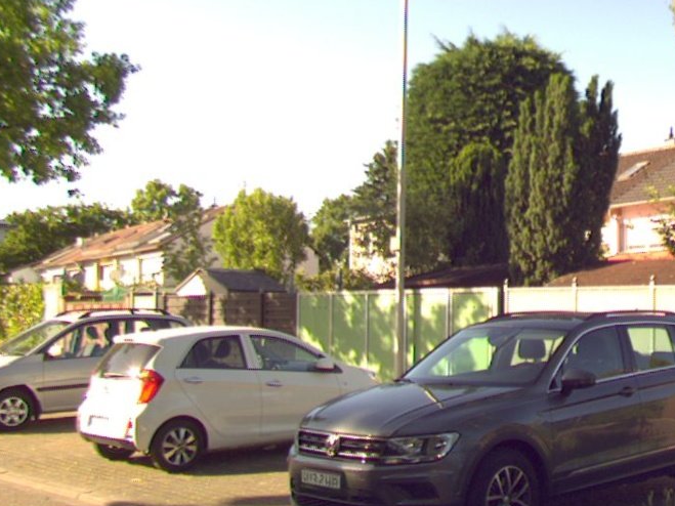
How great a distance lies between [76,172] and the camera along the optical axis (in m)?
18.7

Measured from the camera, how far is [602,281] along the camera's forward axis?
1407cm

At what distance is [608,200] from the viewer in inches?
608

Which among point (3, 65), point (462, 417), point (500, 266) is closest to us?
point (462, 417)

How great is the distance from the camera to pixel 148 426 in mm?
10994

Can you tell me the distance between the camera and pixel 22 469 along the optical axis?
1200 centimetres

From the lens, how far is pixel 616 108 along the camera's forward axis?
15.6 m

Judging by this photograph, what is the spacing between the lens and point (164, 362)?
11281 mm

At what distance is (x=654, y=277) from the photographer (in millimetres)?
13416

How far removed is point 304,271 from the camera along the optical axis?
2472 cm

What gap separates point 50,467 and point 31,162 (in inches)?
392

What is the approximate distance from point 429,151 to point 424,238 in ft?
17.7

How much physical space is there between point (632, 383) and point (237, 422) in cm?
515

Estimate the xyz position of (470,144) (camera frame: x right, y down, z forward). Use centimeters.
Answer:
(322, -252, 2438)

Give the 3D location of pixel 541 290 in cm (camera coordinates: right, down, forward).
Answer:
(290, 52, 1425)

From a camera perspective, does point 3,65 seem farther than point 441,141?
No

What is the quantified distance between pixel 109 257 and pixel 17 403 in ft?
186

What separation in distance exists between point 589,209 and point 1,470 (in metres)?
8.52

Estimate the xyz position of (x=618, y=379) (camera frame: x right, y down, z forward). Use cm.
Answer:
(216, 95, 764)

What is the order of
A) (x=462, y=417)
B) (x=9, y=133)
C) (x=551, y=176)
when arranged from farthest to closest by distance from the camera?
(x=9, y=133) > (x=551, y=176) > (x=462, y=417)

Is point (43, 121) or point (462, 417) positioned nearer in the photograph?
point (462, 417)

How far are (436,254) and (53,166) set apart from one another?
24.4ft

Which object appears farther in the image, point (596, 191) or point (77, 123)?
point (77, 123)
